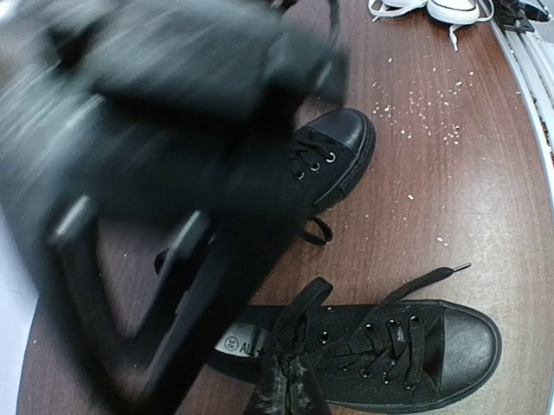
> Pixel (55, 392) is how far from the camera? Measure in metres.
0.285 metres
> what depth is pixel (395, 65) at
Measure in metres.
0.349 metres
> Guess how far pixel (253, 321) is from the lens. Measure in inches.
9.1 inches
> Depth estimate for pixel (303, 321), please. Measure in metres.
0.191 metres
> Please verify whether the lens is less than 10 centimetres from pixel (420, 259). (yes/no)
No
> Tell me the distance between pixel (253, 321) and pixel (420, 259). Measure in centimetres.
15.4 centimetres
